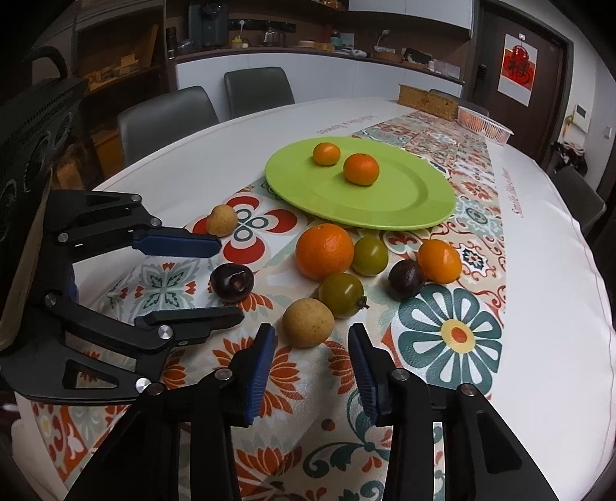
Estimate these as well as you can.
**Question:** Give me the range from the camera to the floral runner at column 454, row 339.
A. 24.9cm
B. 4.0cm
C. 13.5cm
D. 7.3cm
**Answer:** C. 13.5cm

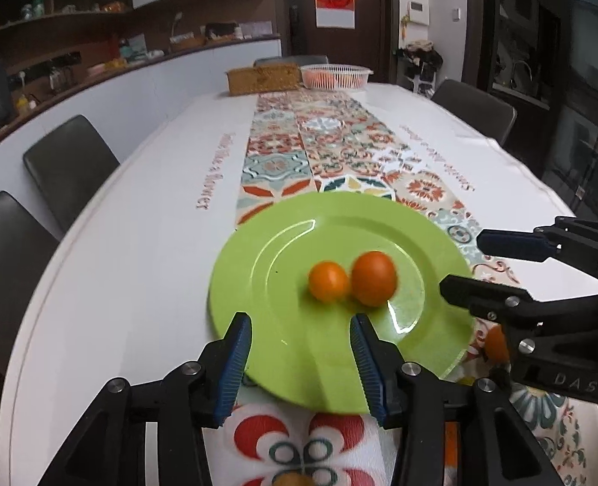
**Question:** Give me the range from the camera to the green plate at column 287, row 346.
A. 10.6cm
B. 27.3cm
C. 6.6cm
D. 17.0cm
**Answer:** D. 17.0cm

